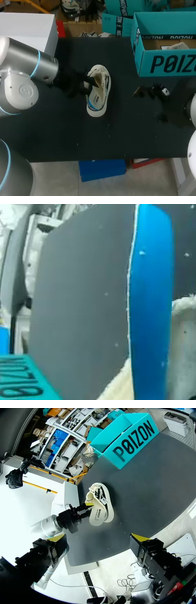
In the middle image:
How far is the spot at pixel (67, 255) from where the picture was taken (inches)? 18 in or so.
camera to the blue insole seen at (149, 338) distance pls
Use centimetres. The camera is 9 cm from the blue insole seen at (149, 338).
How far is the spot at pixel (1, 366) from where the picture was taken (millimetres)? Roughly 513 mm.
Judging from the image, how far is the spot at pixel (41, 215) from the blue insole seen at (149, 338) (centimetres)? It comes to 133 cm.
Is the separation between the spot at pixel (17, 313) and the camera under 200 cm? Yes
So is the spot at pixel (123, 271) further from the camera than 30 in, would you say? No
